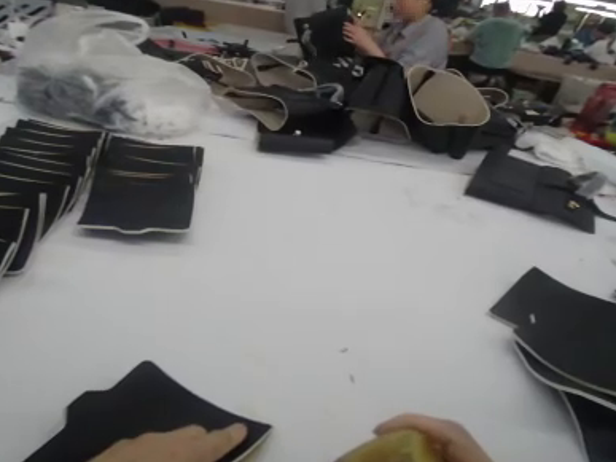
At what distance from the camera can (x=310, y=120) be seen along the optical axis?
1004mm

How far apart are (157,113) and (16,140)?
27.3 centimetres

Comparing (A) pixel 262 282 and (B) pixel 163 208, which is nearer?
(A) pixel 262 282

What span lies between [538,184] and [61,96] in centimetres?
88.4

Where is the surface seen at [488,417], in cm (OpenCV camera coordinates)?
(14.9, 20.5, 43.2)

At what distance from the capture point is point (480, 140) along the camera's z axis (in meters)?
1.216

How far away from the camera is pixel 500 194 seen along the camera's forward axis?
35.29 inches

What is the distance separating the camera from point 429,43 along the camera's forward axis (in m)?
1.916

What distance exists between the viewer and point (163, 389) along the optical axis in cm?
36.3

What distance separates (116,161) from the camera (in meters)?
0.661

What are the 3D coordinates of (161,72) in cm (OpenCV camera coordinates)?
(-25.1, -36.2, 82.1)

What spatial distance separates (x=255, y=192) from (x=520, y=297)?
0.390 m

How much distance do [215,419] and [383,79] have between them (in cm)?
89.6

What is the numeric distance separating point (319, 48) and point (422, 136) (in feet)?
3.544

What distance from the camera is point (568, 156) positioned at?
1.229 m

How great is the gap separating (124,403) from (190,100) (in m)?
0.700

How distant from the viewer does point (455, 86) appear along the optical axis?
107.2cm

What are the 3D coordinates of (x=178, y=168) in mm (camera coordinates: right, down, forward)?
(-180, -116, 674)

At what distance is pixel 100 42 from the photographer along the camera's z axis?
78.7 centimetres
